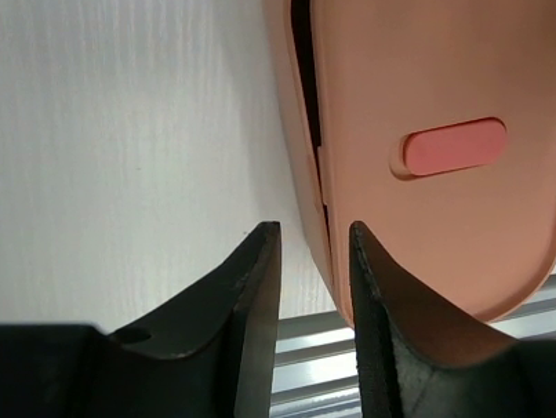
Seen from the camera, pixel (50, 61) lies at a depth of 191 mm.
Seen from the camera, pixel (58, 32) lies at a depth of 186 mm.
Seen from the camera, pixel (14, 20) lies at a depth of 181 mm.
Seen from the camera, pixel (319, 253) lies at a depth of 233 mm.
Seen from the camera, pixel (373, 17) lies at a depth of 162 mm.
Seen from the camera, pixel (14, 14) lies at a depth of 180 mm.
